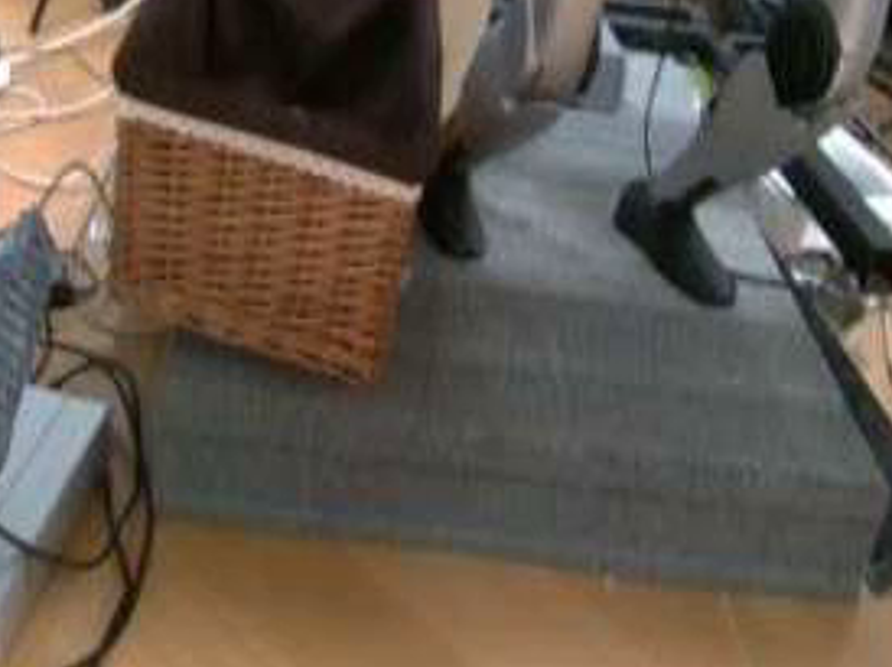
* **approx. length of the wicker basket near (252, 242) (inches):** 11.3
